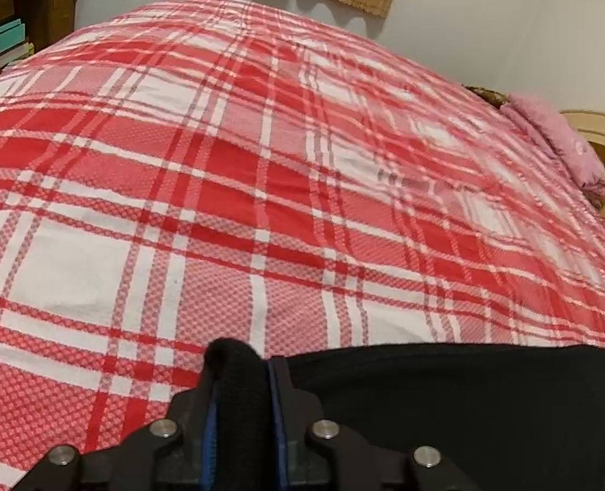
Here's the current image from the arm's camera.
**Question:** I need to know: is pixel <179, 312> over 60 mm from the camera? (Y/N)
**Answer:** Y

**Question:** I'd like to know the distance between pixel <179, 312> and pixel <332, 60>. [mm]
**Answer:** 564 mm

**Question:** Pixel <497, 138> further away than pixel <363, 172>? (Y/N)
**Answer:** Y

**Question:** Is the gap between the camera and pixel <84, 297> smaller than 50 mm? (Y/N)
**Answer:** N

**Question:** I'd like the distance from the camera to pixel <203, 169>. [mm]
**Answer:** 181 mm

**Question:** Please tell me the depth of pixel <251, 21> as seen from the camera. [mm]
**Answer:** 647 mm

